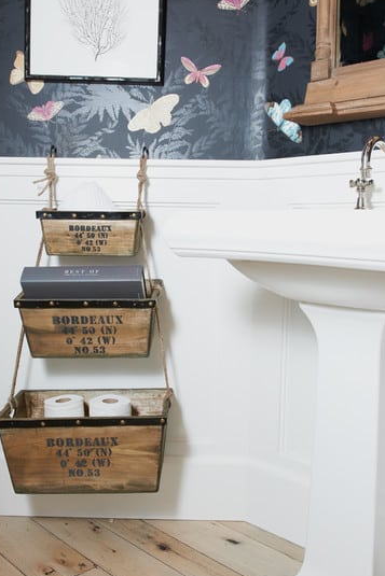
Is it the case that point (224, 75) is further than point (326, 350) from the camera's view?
Yes

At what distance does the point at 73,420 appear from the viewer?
1.52 meters

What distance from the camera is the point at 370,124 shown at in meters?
1.50

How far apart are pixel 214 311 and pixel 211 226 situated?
65cm

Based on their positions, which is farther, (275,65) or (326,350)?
(275,65)

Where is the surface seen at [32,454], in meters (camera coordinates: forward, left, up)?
(1.53, 0.40, -0.42)

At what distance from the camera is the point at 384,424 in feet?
4.09

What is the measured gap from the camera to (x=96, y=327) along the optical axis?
1546mm

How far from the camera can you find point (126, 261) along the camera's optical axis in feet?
5.80

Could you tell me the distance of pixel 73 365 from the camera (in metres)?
1.78

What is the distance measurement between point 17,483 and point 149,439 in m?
0.36

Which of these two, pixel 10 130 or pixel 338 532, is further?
pixel 10 130

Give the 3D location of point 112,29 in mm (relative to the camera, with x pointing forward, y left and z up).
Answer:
(1699, 227, 737)

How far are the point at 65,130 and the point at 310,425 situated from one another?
42.9 inches

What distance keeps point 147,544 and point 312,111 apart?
4.08ft

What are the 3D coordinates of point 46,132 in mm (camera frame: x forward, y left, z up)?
(1734, 421, 449)

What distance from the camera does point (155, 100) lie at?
1719mm

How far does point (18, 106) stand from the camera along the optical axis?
173 cm

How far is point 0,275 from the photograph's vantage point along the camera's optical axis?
178cm

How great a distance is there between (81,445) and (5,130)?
3.00 ft

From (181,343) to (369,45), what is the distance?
95 centimetres
